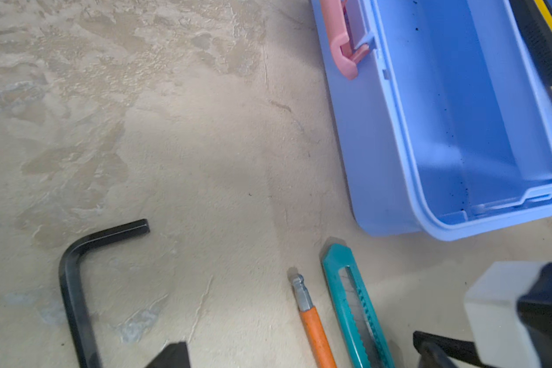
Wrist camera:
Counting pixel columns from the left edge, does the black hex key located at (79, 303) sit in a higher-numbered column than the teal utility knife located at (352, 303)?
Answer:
no
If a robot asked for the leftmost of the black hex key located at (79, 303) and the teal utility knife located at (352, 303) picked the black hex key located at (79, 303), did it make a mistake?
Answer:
no
